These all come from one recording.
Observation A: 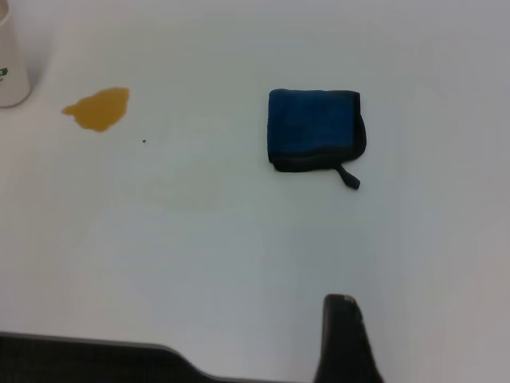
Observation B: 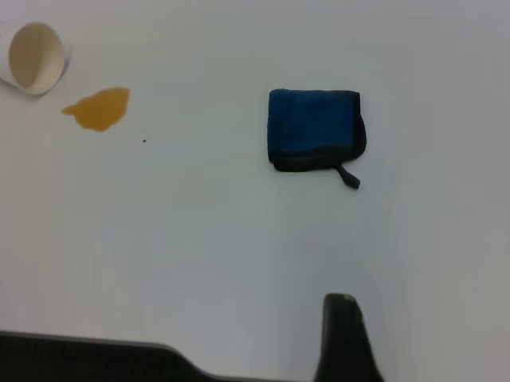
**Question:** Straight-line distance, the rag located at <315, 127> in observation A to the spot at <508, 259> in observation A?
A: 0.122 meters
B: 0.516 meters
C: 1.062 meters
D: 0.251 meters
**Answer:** D

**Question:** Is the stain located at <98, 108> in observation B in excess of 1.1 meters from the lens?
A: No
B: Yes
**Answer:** A

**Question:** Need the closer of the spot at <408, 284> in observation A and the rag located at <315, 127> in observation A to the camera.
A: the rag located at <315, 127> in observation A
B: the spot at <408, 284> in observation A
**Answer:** B

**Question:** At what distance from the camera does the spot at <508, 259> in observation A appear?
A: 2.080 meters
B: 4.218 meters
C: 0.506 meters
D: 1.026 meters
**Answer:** C

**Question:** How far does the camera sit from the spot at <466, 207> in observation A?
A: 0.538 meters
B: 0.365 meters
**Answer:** A

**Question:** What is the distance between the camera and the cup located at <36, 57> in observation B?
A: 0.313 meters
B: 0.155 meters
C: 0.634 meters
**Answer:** C

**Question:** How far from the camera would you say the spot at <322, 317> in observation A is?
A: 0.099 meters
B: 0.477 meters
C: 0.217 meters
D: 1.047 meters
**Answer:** B

